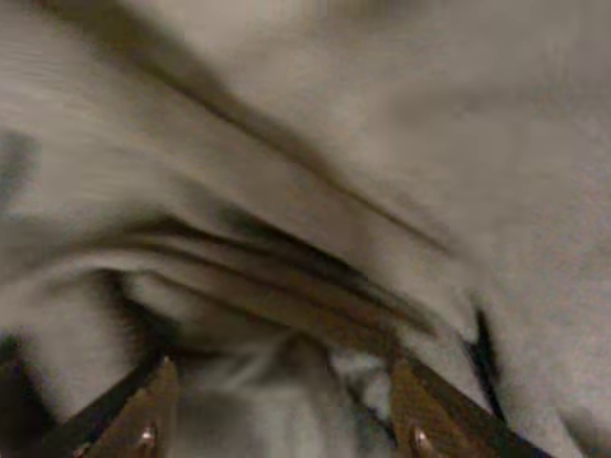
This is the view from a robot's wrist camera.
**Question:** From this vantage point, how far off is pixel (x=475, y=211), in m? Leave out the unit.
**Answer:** 0.126

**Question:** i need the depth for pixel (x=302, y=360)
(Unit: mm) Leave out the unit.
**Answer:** 139

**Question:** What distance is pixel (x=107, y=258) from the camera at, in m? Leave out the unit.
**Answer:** 0.134

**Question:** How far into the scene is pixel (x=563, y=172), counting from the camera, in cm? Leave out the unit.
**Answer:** 11.5

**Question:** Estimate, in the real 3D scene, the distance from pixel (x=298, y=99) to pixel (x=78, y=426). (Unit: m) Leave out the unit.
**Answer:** 0.098

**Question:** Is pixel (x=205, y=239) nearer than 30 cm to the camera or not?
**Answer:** yes

